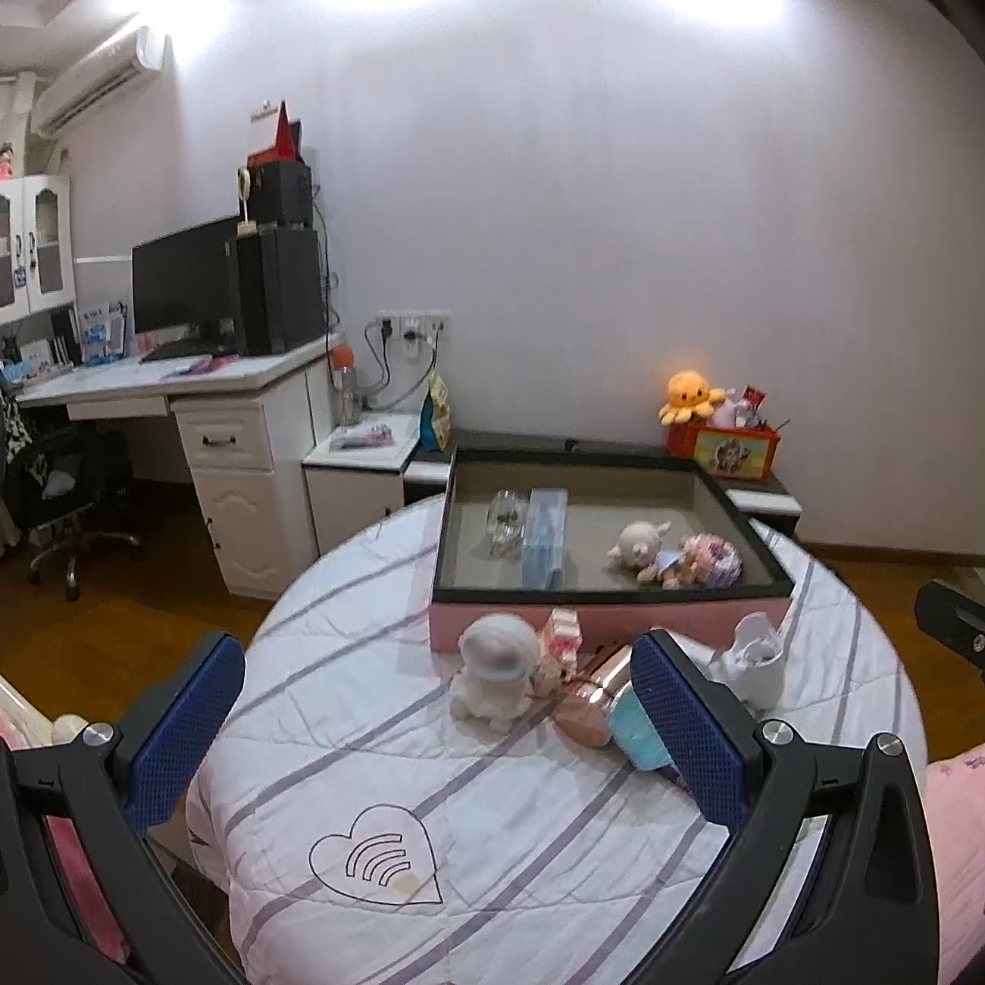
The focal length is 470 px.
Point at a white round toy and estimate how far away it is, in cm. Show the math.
Pixel: (501, 648)
Edge pixels: (463, 664), (529, 678)
Size in the image = sqrt((529 - 463)^2 + (678 - 664)^2) = 67 px
Real size: about 3.9 cm
Distance = focal length * real size / size in the image = 470 * 3.9 / 67 = 27.4 cm
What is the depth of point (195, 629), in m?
1.29
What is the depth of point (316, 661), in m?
0.31
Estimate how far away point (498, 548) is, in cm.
43.0
